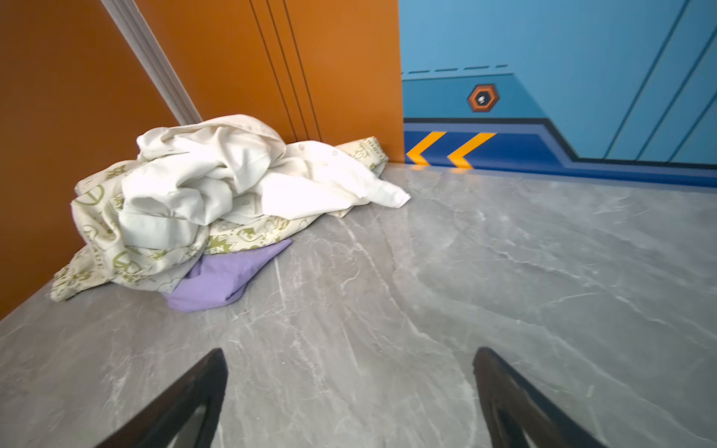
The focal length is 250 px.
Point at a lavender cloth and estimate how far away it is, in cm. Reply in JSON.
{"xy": [213, 285], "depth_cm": 35.8}
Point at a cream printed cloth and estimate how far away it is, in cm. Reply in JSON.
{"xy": [140, 268], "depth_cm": 31.2}
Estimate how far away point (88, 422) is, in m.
0.29
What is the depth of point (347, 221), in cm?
43.6
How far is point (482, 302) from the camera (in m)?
0.30
